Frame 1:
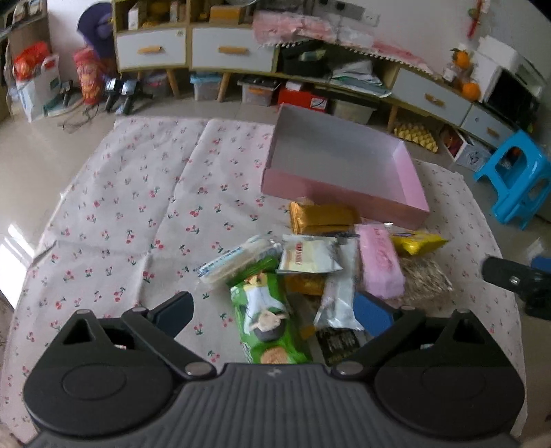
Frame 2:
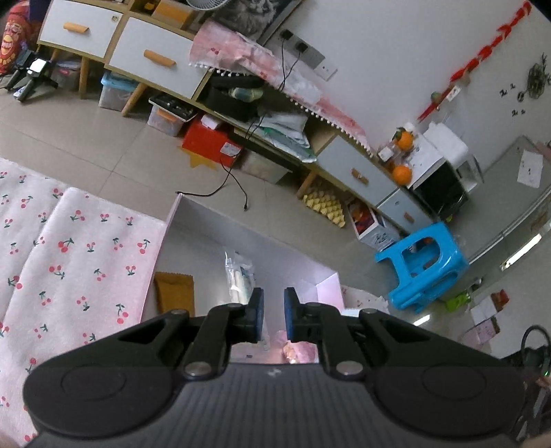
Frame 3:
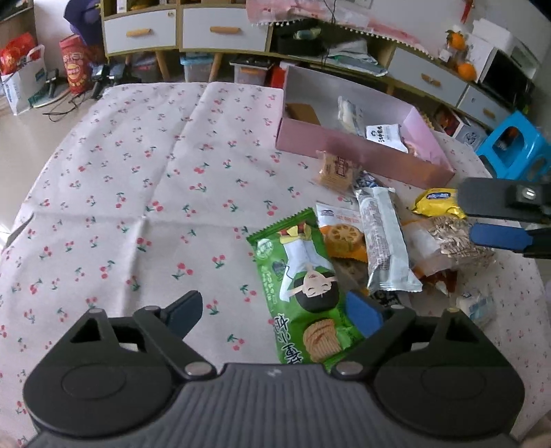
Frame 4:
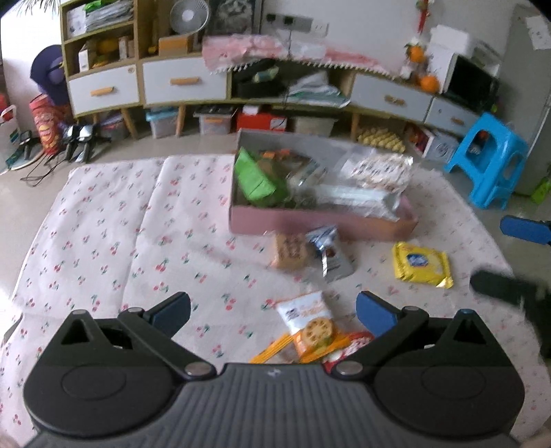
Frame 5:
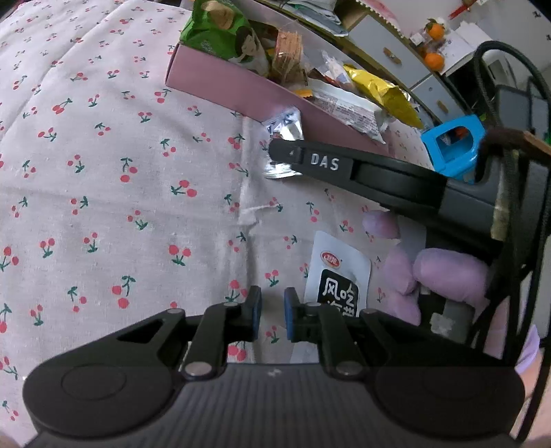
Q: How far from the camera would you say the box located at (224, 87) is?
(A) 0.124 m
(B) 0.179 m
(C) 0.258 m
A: B
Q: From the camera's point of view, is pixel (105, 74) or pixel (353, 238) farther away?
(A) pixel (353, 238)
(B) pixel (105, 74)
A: A
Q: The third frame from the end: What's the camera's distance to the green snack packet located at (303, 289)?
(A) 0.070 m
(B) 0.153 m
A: B
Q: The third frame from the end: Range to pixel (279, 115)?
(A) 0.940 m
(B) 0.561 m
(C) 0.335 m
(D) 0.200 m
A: C
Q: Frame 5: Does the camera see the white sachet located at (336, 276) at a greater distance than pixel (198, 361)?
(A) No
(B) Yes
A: B
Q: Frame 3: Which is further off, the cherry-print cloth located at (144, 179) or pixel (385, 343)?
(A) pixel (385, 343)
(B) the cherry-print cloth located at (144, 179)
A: B
